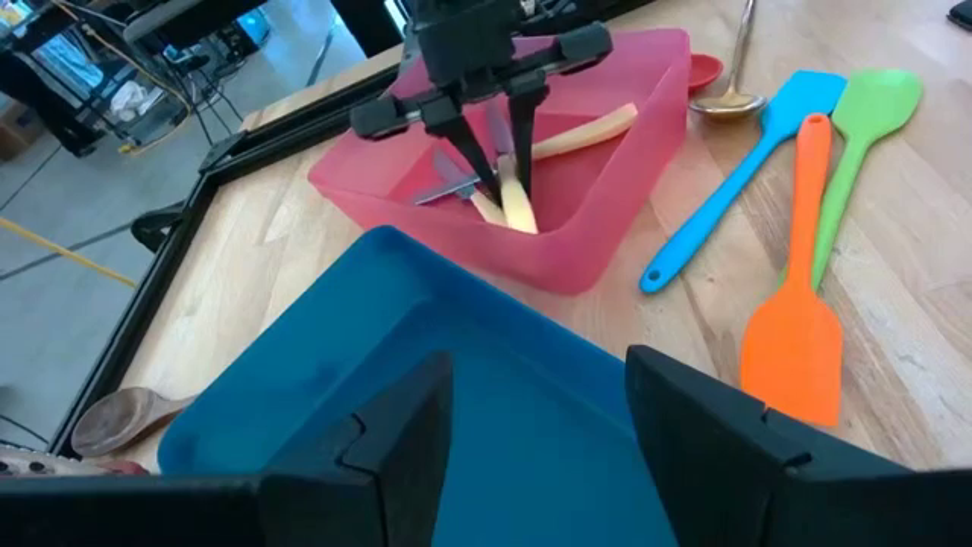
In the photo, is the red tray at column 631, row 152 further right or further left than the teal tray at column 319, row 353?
right
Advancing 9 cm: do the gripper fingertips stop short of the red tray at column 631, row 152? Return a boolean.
true
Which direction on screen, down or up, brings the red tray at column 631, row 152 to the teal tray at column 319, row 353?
down
